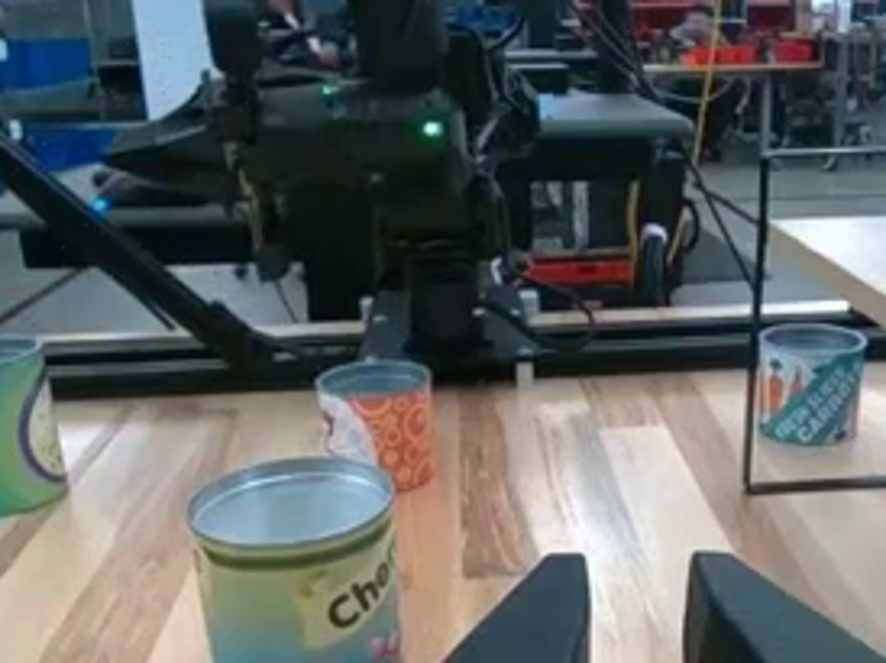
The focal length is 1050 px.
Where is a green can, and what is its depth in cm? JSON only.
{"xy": [292, 528], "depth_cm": 33.0}
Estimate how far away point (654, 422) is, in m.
0.683
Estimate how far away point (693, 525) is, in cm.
54.1
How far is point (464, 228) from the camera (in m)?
0.696
